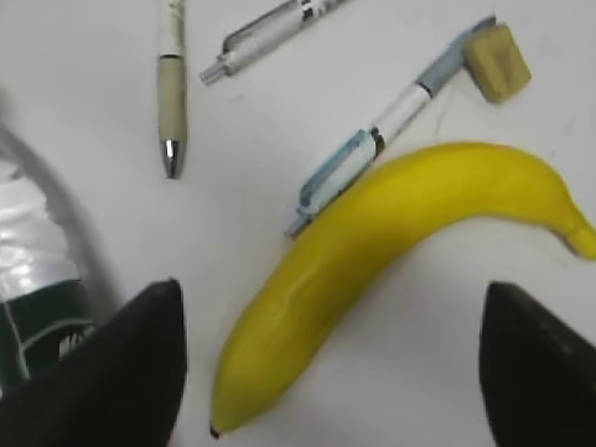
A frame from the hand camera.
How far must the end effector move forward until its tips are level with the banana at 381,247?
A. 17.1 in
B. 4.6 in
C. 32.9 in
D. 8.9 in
B
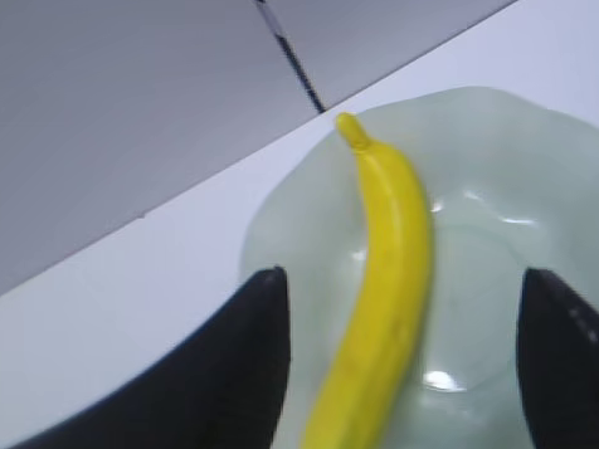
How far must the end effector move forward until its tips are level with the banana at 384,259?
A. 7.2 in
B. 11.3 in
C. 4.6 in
A
